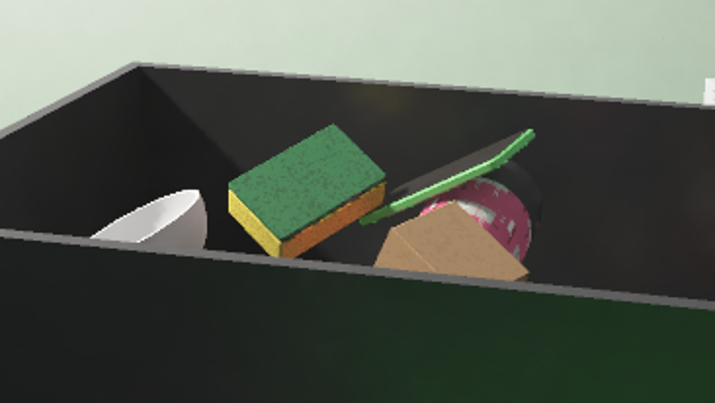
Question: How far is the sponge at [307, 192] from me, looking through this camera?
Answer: The depth is 43.8 in.

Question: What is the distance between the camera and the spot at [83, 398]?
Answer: Roughly 37.7 in.

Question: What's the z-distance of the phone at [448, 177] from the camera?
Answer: It's about 43.0 in away.

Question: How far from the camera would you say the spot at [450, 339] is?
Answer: It's roughly 33.5 in from the lens.

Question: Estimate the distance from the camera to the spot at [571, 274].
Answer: That's 48.7 in.

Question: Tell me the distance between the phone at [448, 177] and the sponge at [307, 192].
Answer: It's about 4.3 in.

